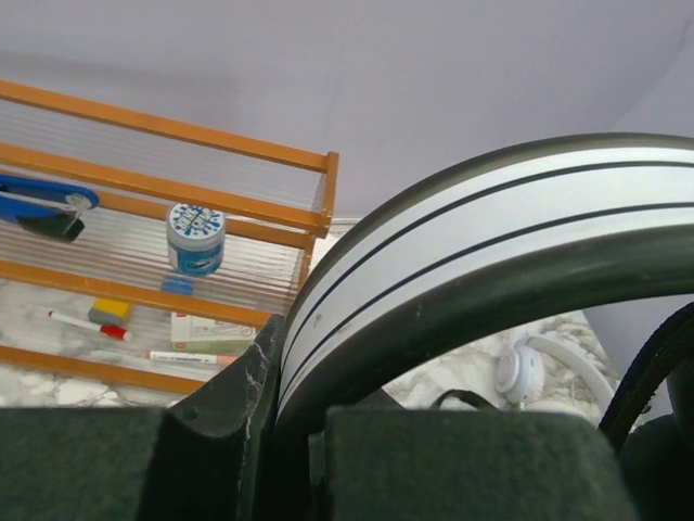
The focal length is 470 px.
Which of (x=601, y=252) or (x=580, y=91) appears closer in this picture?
(x=601, y=252)

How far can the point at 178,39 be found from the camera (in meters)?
0.540

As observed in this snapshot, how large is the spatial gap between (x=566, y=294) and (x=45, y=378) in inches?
26.49

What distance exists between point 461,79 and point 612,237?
68.1 centimetres

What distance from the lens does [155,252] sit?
0.560 m

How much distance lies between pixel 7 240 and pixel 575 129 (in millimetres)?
869

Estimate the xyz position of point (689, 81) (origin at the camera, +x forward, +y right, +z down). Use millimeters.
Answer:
(730, 516, -269)

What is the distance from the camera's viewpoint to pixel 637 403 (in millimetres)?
144

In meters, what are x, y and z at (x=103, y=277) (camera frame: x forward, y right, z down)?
(0.525, -0.280, 0.019)

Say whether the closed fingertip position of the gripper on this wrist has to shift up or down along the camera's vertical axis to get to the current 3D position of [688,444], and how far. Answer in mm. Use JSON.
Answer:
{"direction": "down", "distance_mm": 30}

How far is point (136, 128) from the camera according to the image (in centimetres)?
47.2

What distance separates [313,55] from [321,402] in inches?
23.42

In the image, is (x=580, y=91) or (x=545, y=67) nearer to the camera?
(x=545, y=67)

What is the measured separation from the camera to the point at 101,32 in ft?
1.681

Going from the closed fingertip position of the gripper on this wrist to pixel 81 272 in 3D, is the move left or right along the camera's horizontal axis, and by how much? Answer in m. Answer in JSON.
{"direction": "left", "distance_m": 0.289}

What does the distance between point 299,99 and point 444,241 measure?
2.010ft

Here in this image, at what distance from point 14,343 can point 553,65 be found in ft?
2.768

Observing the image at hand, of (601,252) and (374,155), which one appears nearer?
(601,252)

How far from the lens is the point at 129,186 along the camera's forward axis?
1.388ft

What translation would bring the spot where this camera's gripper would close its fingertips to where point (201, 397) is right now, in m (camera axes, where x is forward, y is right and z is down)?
(-0.069, -0.011, 0.003)

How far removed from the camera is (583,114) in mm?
801

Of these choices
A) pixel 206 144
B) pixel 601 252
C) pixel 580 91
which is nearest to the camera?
pixel 601 252

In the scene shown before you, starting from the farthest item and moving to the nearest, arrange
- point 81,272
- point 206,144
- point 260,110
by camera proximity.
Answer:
point 260,110, point 81,272, point 206,144

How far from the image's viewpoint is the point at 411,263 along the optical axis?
0.260 ft

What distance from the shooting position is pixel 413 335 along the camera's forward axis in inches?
2.75

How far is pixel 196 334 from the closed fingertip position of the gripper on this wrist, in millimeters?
499

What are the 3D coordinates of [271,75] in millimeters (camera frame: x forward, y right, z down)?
(606, -98, -240)
